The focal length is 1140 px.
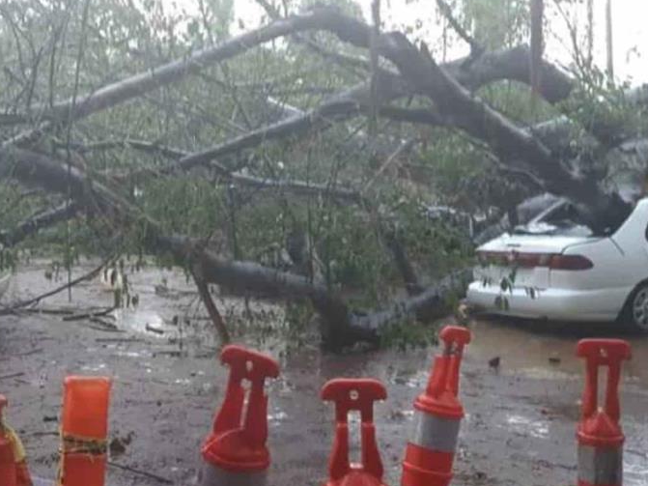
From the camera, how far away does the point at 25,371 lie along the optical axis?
9848 millimetres

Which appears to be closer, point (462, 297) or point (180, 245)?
point (180, 245)

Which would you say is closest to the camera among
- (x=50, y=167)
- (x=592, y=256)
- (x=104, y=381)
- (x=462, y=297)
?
(x=104, y=381)

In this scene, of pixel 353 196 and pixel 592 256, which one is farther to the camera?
pixel 592 256

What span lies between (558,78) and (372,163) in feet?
10.1

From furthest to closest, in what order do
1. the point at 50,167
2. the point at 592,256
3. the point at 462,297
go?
1. the point at 592,256
2. the point at 462,297
3. the point at 50,167

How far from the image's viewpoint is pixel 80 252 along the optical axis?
24.2 feet

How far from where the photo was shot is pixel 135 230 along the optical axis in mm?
6908

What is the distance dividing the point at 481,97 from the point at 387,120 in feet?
3.43

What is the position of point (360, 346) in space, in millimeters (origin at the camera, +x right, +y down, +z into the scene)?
(331, 933, 10276)

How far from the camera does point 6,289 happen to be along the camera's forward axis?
11.9m

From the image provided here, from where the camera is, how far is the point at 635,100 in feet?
34.4

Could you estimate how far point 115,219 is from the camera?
6990mm

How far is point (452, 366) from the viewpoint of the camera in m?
3.20

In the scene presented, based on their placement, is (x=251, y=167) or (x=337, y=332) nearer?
(x=251, y=167)

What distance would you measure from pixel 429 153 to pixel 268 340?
7.68 ft

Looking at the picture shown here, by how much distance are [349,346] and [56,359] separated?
2694mm

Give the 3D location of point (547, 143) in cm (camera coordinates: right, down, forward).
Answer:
(180, -80, 917)

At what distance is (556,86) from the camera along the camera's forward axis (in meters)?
10.3

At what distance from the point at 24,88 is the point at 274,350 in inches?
166

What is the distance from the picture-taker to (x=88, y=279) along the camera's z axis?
26.3 feet

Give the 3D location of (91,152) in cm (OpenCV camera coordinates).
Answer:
(-146, -57, 713)

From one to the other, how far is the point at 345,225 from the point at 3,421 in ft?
15.7
